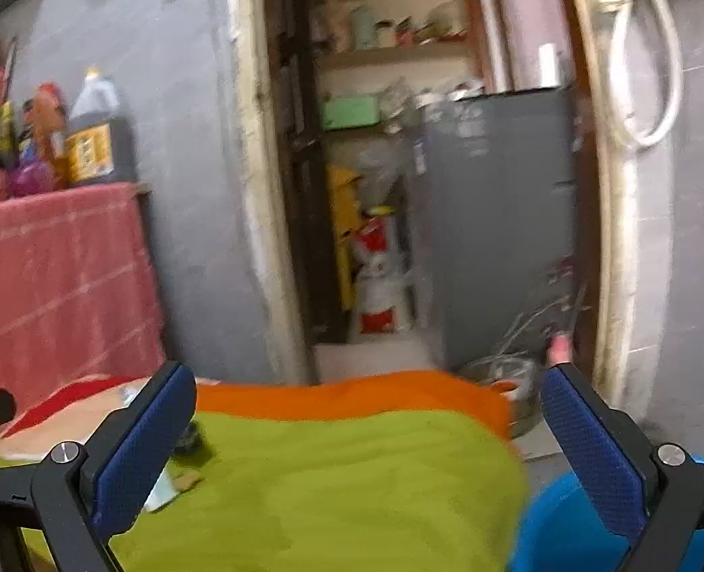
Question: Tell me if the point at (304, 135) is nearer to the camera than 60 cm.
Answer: No

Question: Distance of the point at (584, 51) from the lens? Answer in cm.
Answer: 66 cm

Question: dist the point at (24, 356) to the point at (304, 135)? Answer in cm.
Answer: 128 cm

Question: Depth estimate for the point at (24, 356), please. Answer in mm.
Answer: 392 mm

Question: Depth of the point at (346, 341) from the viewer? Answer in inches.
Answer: 66 in

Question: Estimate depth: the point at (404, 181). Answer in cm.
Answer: 150 cm

